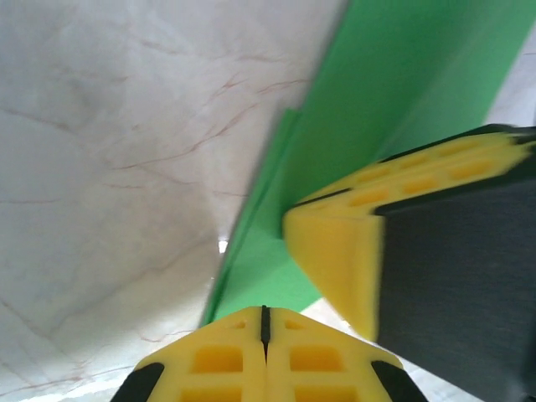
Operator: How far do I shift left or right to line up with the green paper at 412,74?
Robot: 5 cm to the right
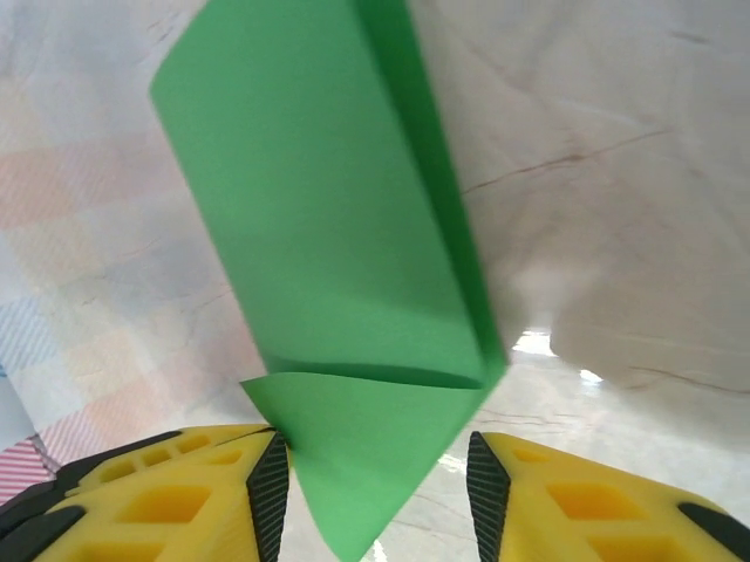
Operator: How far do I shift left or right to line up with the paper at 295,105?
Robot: 2 cm to the left
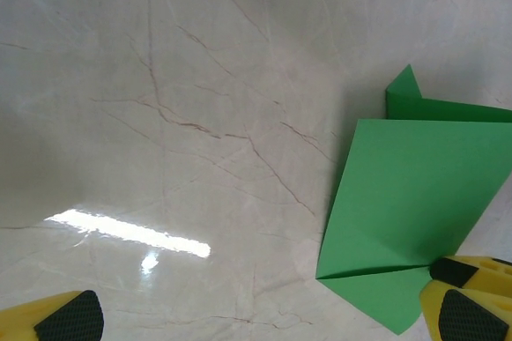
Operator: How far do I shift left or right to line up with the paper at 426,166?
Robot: 8 cm to the right
